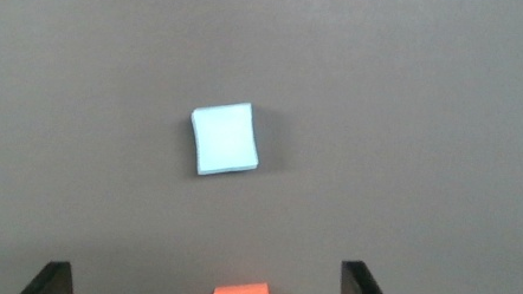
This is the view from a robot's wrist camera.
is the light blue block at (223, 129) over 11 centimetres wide no
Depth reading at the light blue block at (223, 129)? Roughly 48.1 centimetres.
